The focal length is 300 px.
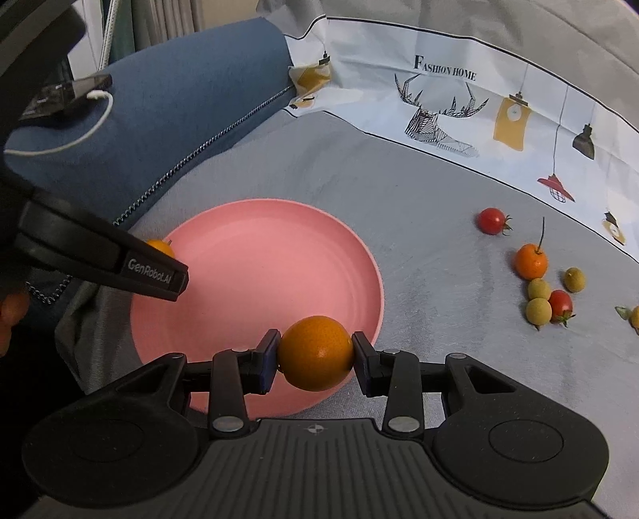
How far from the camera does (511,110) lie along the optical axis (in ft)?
1.330

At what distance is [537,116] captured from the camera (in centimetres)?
39.0

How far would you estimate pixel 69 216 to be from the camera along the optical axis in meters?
0.064

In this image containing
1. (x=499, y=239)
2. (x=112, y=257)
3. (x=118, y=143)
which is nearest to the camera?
(x=112, y=257)

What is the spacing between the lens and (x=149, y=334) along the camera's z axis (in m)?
0.201

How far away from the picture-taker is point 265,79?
1.313 feet

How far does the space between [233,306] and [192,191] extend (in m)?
0.145

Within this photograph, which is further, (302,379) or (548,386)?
(548,386)

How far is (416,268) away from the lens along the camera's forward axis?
0.271 m

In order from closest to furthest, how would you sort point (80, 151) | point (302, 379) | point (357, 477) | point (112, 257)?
point (357, 477) → point (112, 257) → point (302, 379) → point (80, 151)

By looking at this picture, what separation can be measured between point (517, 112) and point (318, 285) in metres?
0.497

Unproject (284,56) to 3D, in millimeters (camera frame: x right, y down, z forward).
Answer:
(-57, -361, 419)

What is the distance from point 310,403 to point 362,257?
0.407 ft

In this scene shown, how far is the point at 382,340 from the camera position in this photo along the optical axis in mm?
224

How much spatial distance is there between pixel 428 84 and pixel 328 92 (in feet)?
0.626

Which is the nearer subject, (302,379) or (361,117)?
(302,379)

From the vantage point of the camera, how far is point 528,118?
1.310ft

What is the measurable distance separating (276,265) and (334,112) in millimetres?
326

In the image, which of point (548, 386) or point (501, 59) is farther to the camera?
point (501, 59)

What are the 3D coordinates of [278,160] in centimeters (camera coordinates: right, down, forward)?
(-4.8, -13.2, 35.0)

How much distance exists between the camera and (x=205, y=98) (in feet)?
1.006

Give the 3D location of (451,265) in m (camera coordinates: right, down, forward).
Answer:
(0.131, -0.002, 0.274)

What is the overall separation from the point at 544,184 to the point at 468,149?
0.142 m
